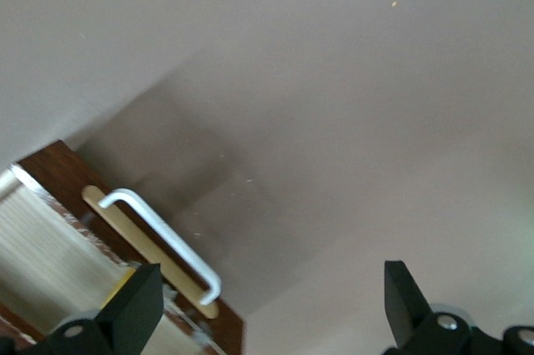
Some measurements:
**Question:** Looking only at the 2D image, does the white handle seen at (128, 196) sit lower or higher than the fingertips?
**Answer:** Higher.

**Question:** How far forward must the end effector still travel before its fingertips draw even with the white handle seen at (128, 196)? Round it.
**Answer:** About 0.23 metres.

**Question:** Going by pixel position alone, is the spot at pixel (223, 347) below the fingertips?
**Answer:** Yes.

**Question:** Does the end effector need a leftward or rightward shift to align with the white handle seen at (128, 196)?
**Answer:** Left.

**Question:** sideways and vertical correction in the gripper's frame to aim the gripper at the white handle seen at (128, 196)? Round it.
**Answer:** Left by 0.16 metres; down by 0.03 metres.

